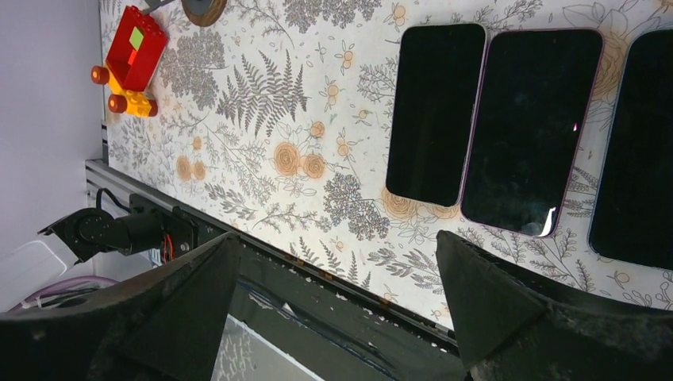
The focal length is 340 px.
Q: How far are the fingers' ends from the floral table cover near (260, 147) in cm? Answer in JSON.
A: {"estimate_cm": 29.7}
